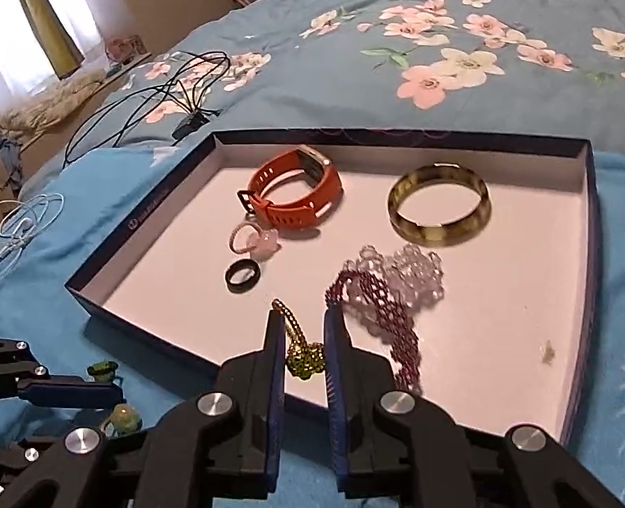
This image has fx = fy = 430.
camera distance the spot at (x=1, y=104) minus the spot at (x=479, y=396)	67.1 inches
deeper of the small gold-and-green charm near (x=303, y=352) and the spot at (x=509, y=181)	the spot at (x=509, y=181)
the spot at (x=92, y=169) distance to camera	19.0 inches
camera range to the spot at (x=219, y=153)	14.5 inches
d(the small gold-and-green charm near (x=303, y=352), the spot at (x=197, y=45))	48.0 inches
the spot at (x=240, y=371) camera range	3.8 inches
the spot at (x=197, y=45) depth (from camera)	44.5 inches
